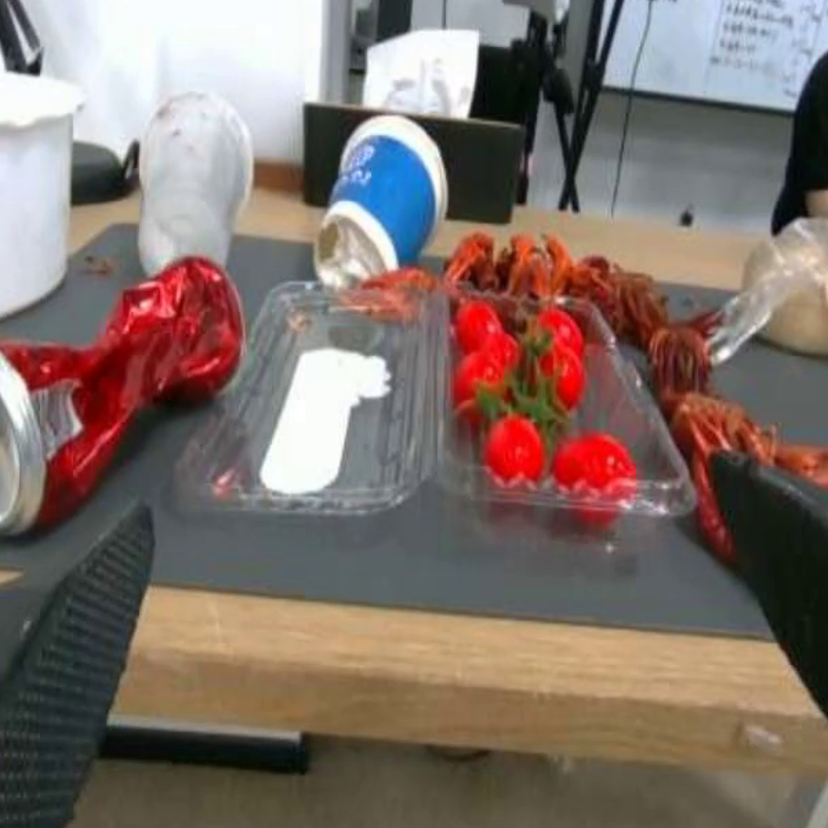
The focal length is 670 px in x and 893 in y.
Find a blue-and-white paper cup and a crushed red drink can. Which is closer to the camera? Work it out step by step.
Blue-and-white paper cup: pixel (392, 189), depth ≈ 48.2 cm
Crushed red drink can: pixel (24, 421), depth ≈ 23.4 cm
Depths: 23.4 < 48.2
Closer: crushed red drink can
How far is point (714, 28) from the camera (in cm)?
235.0
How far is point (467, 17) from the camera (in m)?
2.557
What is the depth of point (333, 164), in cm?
69.1
